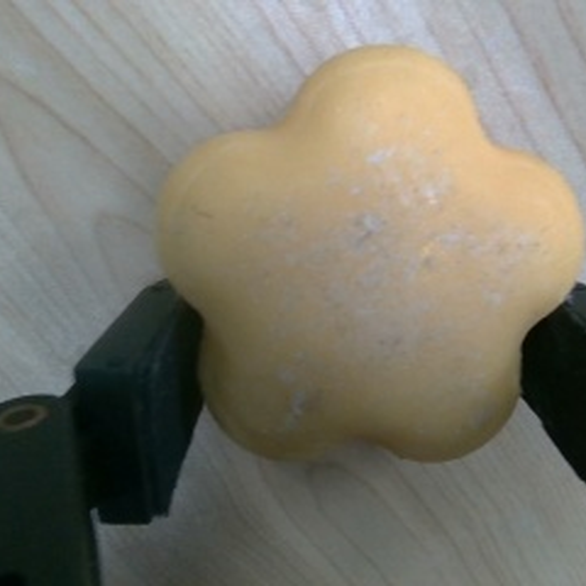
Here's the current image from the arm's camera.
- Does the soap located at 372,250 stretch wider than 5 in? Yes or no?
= No.
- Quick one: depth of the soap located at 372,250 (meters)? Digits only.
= 0.067
